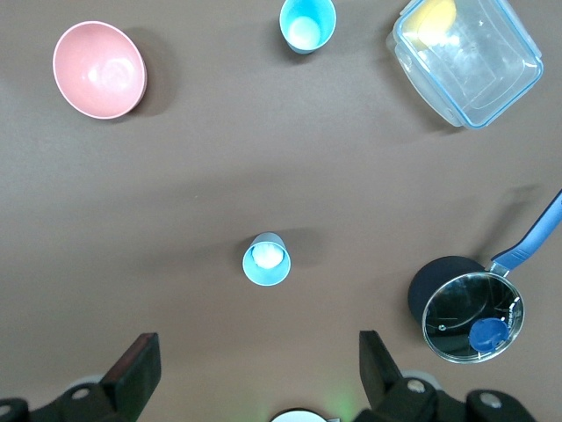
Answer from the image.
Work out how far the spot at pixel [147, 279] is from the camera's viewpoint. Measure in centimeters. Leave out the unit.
63.7
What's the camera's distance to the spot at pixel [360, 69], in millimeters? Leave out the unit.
548
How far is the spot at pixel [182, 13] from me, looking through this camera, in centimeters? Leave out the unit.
52.7
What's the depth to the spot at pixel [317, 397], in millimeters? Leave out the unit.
705
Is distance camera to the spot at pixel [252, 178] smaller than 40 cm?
No
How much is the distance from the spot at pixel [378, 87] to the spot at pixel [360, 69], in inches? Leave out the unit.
1.6
